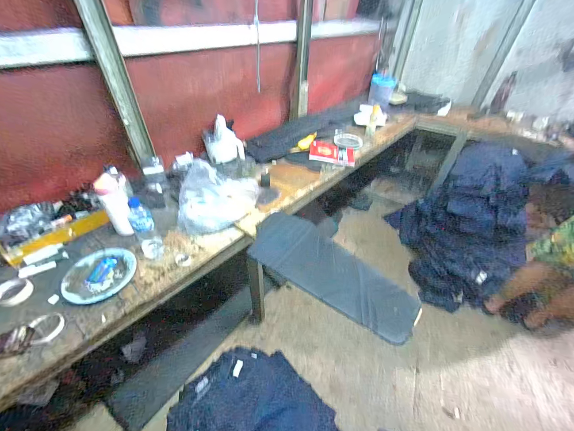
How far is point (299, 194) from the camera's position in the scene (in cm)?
117.9

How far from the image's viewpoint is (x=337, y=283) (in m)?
0.821

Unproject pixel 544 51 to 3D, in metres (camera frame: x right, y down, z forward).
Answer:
(1.928, -1.223, 1.943)

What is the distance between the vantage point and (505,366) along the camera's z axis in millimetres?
1492

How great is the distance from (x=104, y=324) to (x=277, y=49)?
1432mm

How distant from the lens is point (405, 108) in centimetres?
228.9

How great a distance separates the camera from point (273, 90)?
4.902ft

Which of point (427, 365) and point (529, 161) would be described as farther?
point (529, 161)

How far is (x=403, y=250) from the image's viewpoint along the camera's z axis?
216.8 cm

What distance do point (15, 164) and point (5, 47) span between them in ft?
1.219

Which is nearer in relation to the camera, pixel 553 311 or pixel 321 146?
pixel 321 146

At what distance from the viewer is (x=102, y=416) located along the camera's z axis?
3.773 ft

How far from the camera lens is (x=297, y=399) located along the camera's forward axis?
1013 millimetres

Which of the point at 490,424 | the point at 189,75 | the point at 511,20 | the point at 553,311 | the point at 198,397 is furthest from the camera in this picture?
the point at 511,20

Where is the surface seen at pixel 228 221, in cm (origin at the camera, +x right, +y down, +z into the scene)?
(-22.4, 2.3, 99.3)

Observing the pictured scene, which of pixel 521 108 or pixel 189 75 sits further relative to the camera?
pixel 521 108

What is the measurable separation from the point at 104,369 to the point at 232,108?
56.32 inches

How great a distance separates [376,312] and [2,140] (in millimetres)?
1305

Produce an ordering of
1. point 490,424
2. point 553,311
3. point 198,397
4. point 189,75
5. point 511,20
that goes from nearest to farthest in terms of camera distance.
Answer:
point 198,397 → point 189,75 → point 490,424 → point 553,311 → point 511,20

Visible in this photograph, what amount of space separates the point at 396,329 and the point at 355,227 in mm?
1722

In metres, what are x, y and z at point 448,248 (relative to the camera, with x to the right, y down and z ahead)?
(1.137, 0.232, 1.826)

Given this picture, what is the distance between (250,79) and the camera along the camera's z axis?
4.458 ft

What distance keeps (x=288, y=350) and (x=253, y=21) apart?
1.684 m
